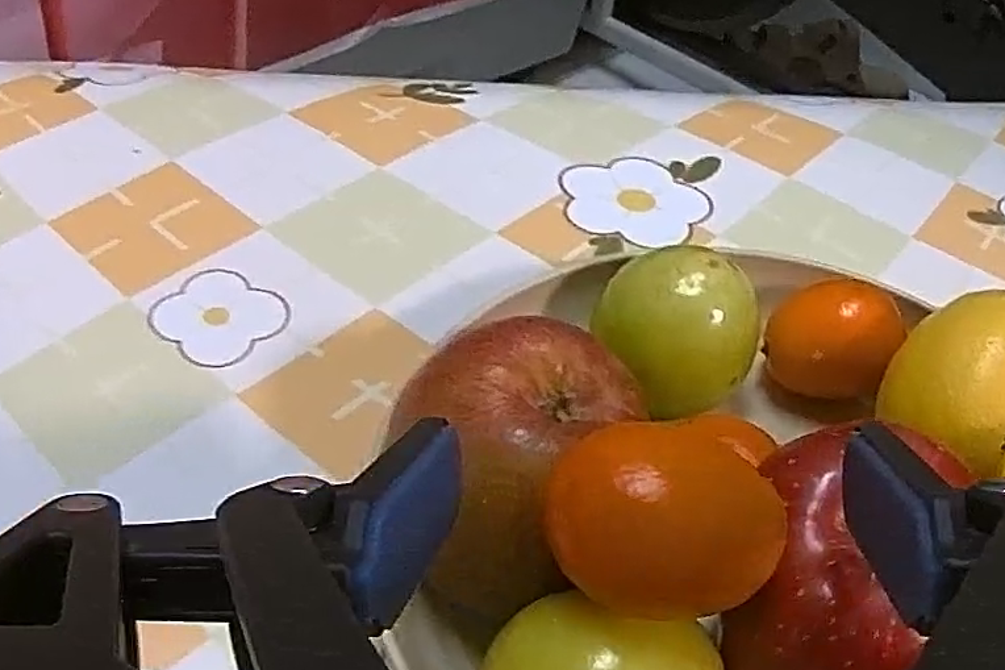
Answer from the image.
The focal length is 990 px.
Input: To switch this shot from landscape to portrait, suppose you rotate it a quarter turn to the left, counterclockwise. Would the red apple near (517, 385) then sit above or below the green apple near (678, 313)?
Output: below
Input: With col = int(2 * x / width), which index would the green apple near (678, 313) get, column 1 or column 0?
Output: column 1
Input: If the small orange mandarin near (655, 521) were perfectly sharp in this shot, would any blur on the green apple near (678, 313) come from it being behind the focus or in front of the focus?
Output: behind the focus
Input: Would swinging the camera right bring the small orange mandarin near (655, 521) closer to the middle of the image?
Output: yes
